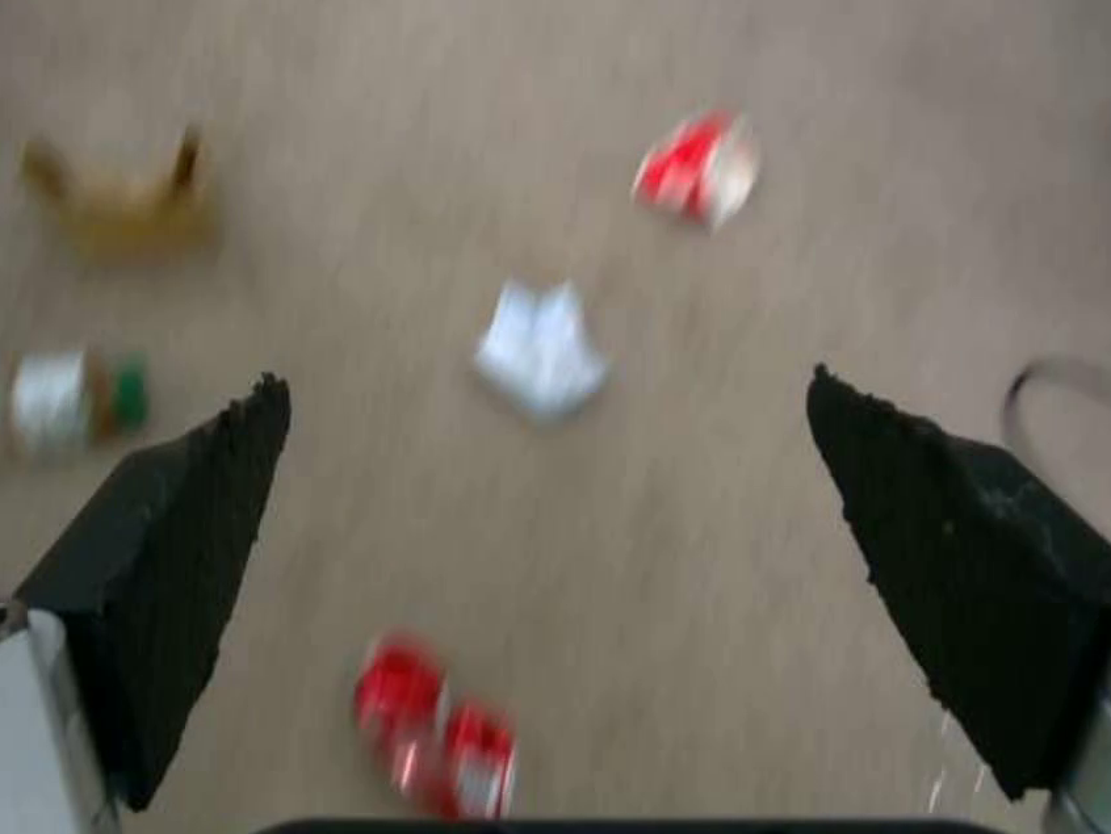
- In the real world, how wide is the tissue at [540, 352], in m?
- 0.115m, roughly.
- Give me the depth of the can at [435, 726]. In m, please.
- Estimated at 0.424m.
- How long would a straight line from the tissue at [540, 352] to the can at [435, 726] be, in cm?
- About 29.2cm apart.
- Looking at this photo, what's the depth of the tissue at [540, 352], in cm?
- The depth is 62.3cm.
